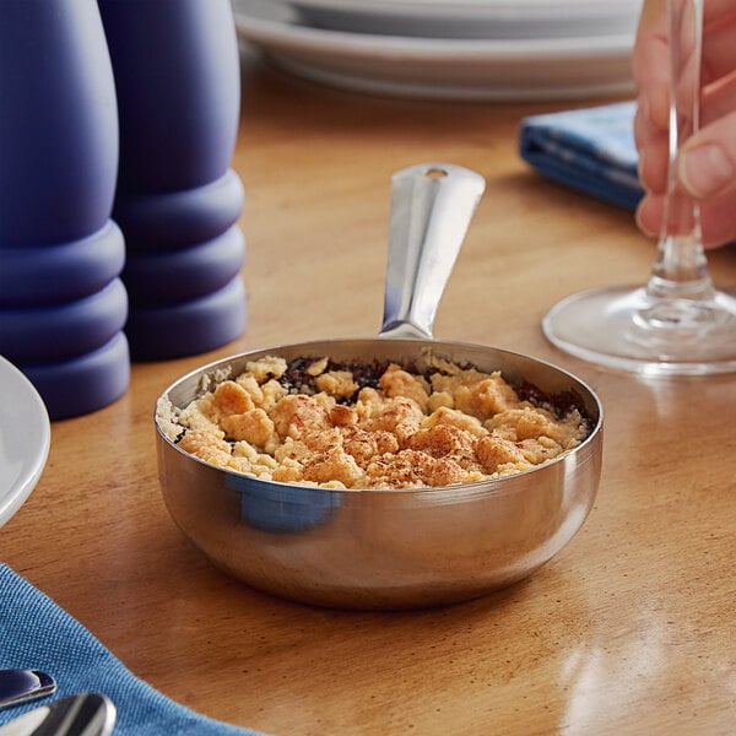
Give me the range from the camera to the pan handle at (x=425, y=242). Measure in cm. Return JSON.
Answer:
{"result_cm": 65.2}
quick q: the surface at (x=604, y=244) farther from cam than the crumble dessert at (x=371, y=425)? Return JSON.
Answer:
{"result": true}
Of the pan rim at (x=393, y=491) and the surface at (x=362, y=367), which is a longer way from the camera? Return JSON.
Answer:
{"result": "surface at (x=362, y=367)"}
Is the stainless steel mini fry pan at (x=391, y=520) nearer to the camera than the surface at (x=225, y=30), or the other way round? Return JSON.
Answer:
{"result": "stainless steel mini fry pan at (x=391, y=520)"}
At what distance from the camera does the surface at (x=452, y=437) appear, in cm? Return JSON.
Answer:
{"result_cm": 56.0}
